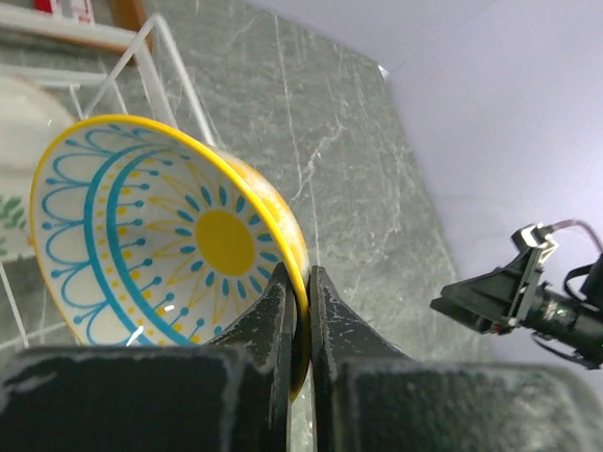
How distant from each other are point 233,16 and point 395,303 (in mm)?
477

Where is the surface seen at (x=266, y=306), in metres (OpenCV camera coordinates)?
(-0.009, 0.020, 0.100)

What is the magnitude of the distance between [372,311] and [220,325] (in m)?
0.41

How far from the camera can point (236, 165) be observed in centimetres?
12.8

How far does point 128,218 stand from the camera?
179 mm

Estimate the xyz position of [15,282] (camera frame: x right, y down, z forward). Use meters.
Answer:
(-0.196, 0.039, 0.280)

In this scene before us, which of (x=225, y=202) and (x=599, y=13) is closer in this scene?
(x=225, y=202)

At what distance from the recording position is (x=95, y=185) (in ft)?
0.54

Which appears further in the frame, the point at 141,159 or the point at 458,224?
the point at 458,224

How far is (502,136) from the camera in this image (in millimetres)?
794

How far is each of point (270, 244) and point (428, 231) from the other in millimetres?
671

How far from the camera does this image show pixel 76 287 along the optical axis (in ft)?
0.57

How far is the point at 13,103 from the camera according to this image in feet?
0.71

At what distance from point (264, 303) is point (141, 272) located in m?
0.10

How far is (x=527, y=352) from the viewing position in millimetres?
781

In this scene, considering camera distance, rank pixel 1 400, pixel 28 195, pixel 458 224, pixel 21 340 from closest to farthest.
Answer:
1. pixel 1 400
2. pixel 28 195
3. pixel 21 340
4. pixel 458 224

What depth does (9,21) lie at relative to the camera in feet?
0.77

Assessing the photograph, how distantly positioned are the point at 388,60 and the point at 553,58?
0.33m

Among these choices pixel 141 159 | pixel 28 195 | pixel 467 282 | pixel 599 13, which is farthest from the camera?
pixel 599 13

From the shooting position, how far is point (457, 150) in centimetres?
85.4

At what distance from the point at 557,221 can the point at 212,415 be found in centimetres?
85.4

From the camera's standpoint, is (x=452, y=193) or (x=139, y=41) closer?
(x=139, y=41)

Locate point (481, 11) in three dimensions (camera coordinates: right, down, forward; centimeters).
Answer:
(36.3, -43.1, 80.4)
